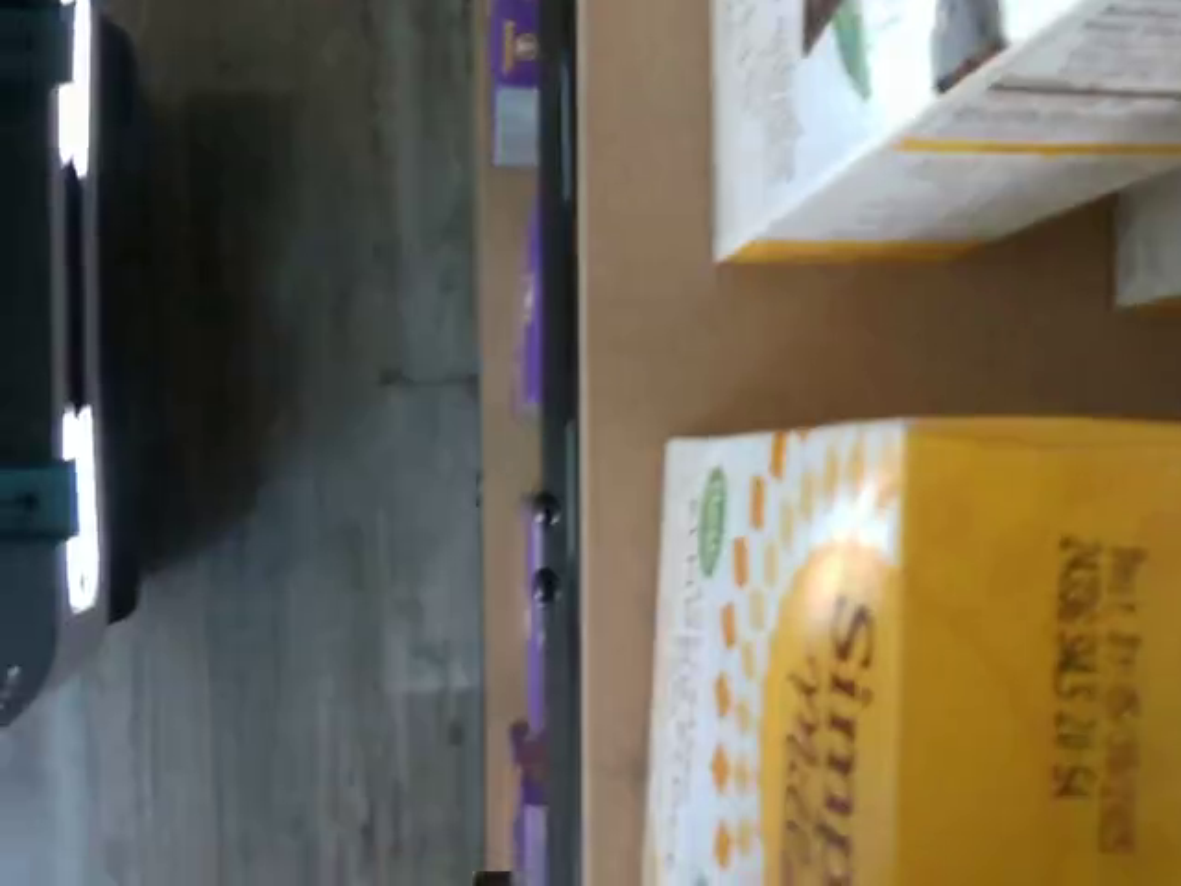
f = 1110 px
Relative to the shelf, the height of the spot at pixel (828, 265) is 0 mm.
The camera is 239 mm above the shelf.
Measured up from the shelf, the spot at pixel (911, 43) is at 107 mm.
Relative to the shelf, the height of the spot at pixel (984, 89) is 116 mm.
